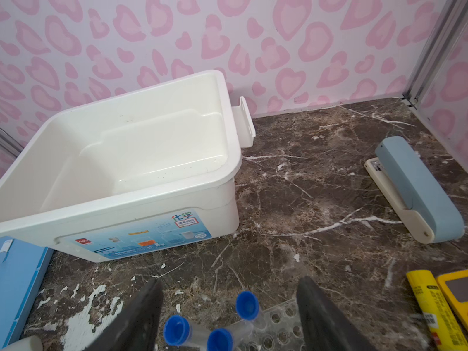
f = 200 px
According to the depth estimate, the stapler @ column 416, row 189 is 0.28 metres from the camera.
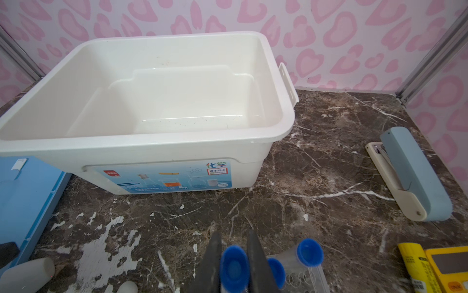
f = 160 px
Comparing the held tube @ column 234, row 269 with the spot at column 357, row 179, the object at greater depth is the spot at column 357, row 179.
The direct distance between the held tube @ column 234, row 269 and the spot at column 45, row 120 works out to 0.29 metres.
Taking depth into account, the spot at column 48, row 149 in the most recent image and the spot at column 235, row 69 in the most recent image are 0.29 metres apart.
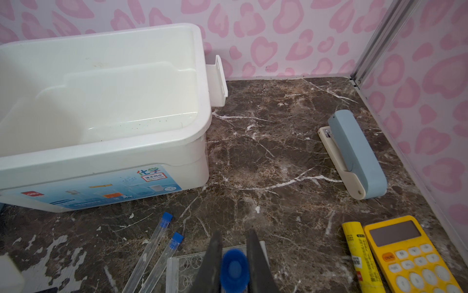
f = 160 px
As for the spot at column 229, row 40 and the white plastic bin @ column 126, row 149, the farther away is the spot at column 229, row 40.
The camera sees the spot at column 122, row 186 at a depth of 0.23 metres.
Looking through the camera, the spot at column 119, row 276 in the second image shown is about 0.24 metres away.
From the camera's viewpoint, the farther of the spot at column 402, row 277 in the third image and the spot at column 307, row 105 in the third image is the spot at column 307, row 105 in the third image.
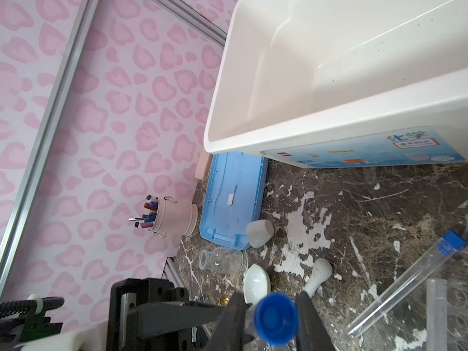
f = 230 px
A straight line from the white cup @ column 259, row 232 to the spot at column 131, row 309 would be 0.24 metres long.
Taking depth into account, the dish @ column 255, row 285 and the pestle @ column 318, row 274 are 0.14 metres apart.
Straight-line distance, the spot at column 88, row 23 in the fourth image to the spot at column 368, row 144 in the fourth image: 0.74 metres.
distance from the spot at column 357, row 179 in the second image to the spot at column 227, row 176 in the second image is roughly 0.26 metres
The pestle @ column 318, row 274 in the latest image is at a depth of 0.29 metres.
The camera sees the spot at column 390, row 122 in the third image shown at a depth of 0.42 metres.
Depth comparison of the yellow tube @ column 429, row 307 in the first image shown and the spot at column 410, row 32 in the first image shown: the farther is the spot at column 410, row 32 in the first image shown.
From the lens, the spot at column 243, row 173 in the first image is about 0.42 metres away.
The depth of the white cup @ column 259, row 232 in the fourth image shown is 0.40 metres.
